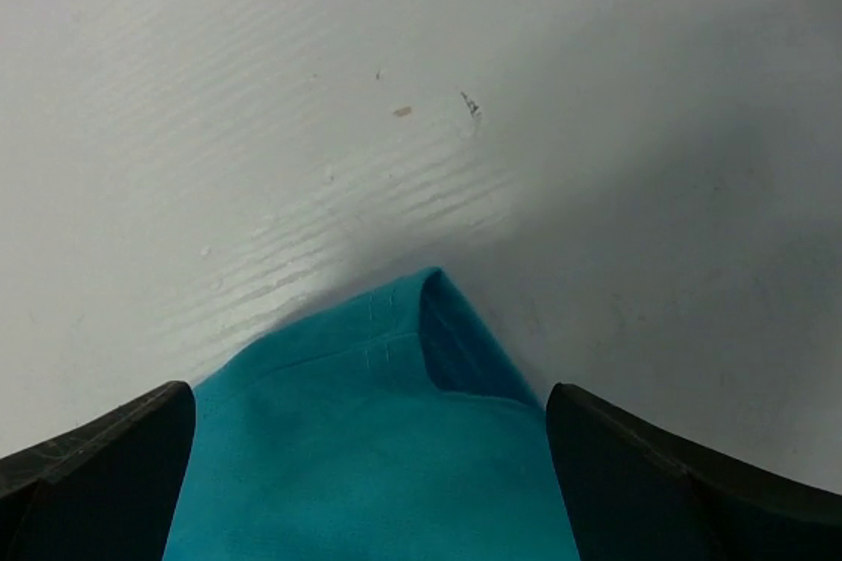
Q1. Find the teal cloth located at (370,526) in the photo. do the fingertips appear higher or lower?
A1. higher

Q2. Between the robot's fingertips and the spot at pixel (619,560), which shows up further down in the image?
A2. the spot at pixel (619,560)

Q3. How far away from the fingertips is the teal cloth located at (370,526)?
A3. 5.1 centimeters

